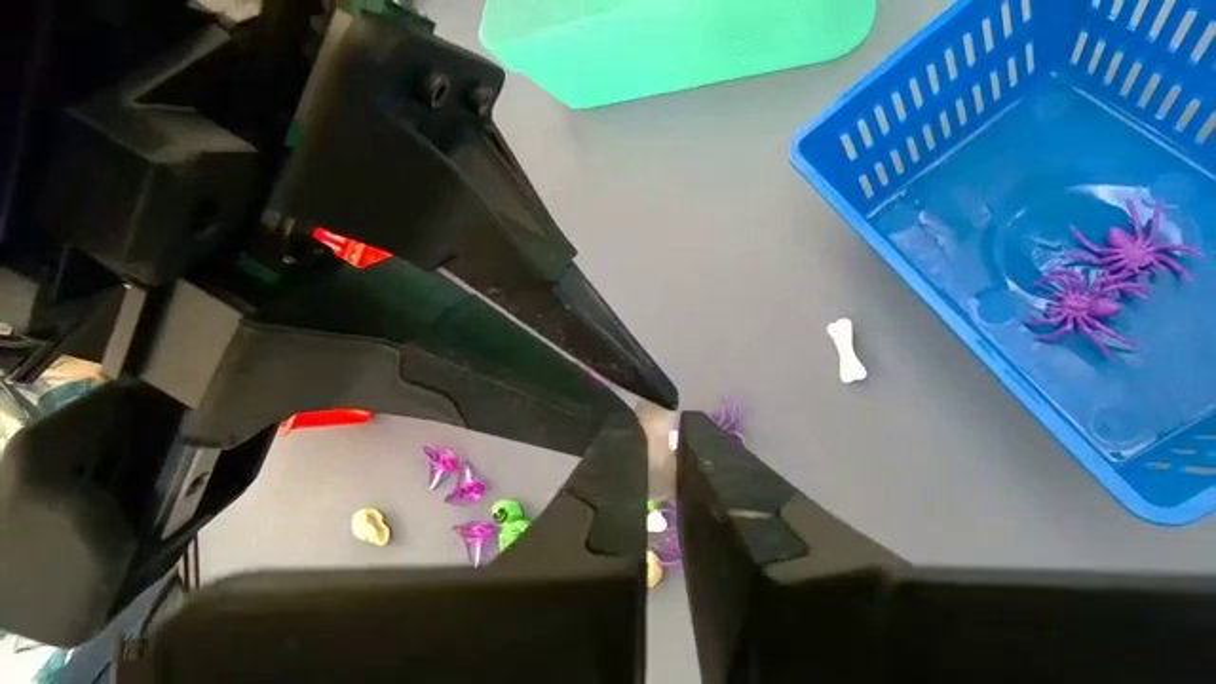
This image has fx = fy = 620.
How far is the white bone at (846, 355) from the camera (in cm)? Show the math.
Actual size ≈ 2.5 cm
Edges: (836, 320), (855, 382)
Size in pixels = √((855 − 836)² + (382 − 320)²) = 65 px
Distance from the camera = focal length × actual size ÷ size in pixels = 620 × 2.5 ÷ 65 = 23.8 cm
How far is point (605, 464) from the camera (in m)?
0.081
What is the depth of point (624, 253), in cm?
31.1
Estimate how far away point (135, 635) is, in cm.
37.5
